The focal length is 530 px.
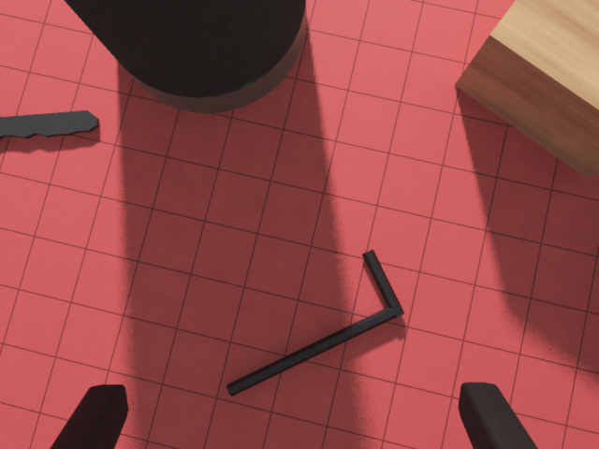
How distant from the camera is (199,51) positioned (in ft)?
0.419

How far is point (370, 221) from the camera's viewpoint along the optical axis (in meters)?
0.167

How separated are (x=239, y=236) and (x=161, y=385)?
0.052m

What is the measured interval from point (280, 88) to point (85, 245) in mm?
80

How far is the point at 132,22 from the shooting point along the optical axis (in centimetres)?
11.3

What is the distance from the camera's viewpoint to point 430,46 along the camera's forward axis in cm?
17.2

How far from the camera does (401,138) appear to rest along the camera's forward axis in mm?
169

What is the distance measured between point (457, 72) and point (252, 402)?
12.2 centimetres

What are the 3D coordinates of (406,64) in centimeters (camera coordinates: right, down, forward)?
(3.5, -5.2, 17.2)

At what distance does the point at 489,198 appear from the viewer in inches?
6.55

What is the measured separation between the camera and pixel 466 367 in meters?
0.161

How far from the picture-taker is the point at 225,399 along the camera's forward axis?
162 millimetres

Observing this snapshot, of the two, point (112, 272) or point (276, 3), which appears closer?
point (276, 3)

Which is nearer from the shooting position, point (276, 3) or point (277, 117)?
point (276, 3)

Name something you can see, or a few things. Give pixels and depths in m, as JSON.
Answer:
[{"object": "block", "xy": [544, 77], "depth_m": 0.136}, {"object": "hex key", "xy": [331, 339], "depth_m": 0.160}]

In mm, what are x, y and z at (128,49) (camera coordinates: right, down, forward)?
(-41, -42, 129)

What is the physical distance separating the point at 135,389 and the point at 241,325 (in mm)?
38
